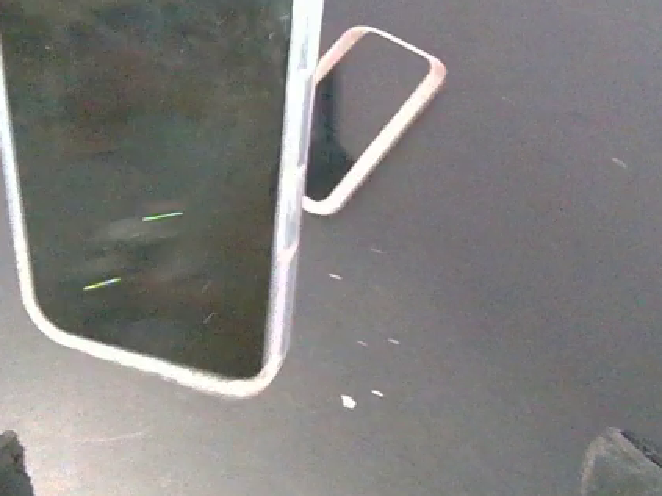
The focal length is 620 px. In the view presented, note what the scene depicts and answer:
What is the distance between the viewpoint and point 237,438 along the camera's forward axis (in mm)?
352

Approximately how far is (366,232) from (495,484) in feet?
0.55

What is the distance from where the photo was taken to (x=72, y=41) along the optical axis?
132 millimetres

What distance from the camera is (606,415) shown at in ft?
1.16

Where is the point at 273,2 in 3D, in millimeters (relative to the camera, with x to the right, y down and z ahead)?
(-11, -48, 119)

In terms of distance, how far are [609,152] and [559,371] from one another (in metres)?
0.16

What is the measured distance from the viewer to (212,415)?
1.174 feet

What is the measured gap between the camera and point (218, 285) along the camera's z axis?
14.5 cm

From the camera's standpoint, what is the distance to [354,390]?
363 millimetres

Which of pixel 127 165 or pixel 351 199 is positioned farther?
pixel 351 199

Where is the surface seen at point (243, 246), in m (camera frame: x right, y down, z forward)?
(-0.020, 0.000, 0.140)

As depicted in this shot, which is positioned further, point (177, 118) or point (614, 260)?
point (614, 260)

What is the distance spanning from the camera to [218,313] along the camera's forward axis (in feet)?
0.48

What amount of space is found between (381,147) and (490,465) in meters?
0.22

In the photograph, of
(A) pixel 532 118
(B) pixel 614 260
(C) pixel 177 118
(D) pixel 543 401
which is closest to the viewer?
(C) pixel 177 118

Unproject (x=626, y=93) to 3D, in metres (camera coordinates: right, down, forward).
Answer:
(0.209, -0.110, 0.448)

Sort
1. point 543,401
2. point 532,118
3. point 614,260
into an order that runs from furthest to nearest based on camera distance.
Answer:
point 532,118 → point 614,260 → point 543,401

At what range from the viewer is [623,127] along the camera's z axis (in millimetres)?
435

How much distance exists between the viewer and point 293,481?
1.121 ft

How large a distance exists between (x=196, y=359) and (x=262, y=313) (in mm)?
23

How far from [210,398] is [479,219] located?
20.5 centimetres

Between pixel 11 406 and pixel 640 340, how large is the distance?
38.2 cm

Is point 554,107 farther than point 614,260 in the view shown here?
Yes
